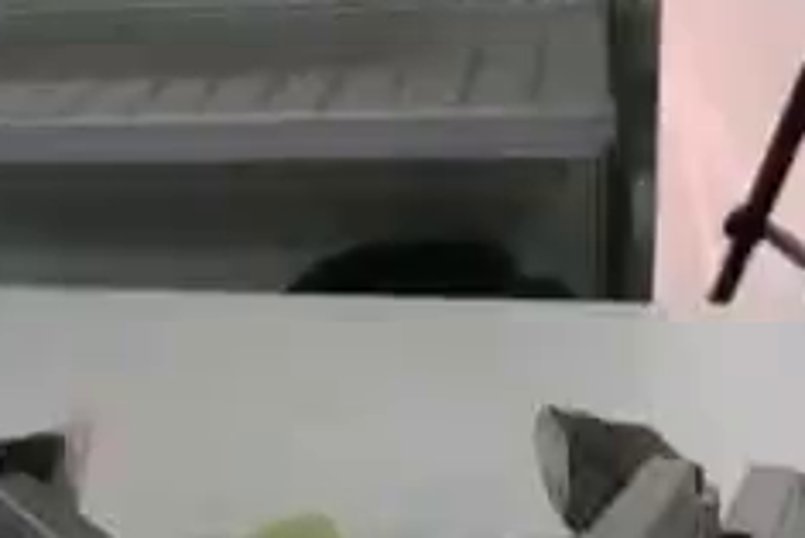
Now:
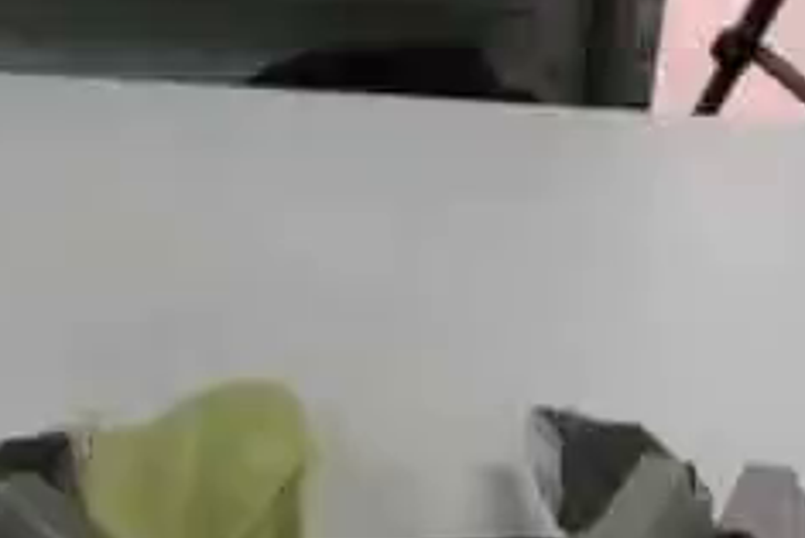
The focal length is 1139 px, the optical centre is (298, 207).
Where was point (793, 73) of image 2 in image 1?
[799, 245]
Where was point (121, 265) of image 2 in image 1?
[198, 439]
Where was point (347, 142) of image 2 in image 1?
[370, 336]
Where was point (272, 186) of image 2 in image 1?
[312, 374]
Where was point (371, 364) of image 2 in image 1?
[388, 505]
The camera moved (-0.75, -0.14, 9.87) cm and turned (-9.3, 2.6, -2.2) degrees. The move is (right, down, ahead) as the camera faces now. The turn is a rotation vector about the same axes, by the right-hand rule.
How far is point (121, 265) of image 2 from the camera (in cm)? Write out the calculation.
Match in image 1: (198, 439)
Lens distortion: small
Corrected for the turn = (198, 439) rotated by (9.3, -2.6, 2.2) degrees = (143, 247)
Parallax in x = 143 - 121 = 22 px
Pixels from centre = 143 - 298 = -155 px
Depth = (focal length × move right - pixels from centre × move ahead) / parallax = (1139 × (-0.75) - (-155) × 9.87) / 22 = (-854.25 - (-1529.85)) / 22 = 675.6 / 22 = 30.7 cm
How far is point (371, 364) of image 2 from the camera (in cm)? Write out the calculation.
Match in image 1: (388, 505)
Lens distortion: small
Corrected for the turn = (388, 505) rotated by (9.3, -2.6, 2.2) degrees = (327, 316)
Parallax in y = 316 - 364 = -48 px
Pixels from centre = 316 - 207 = 109 px
Depth = (focal length × move down - pixels from centre × move ahead) / parallax = (1139 × (-0.14) - 109 × 9.87) / (-48) = (-159.46 - 1075.83) / (-48) = -1235.29 / (-48) = 25.7 cm
